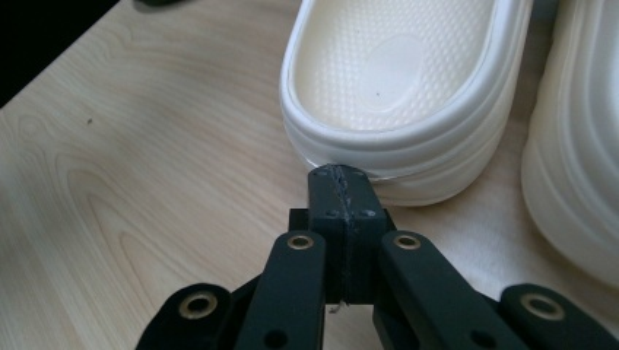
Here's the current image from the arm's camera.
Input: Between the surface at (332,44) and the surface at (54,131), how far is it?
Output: 25.3 cm.
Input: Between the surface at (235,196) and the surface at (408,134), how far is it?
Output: 10.7 cm.
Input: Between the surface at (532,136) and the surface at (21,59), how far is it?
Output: 47.1 cm.
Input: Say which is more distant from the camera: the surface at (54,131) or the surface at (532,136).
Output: The surface at (54,131).
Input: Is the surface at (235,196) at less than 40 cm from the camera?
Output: Yes.
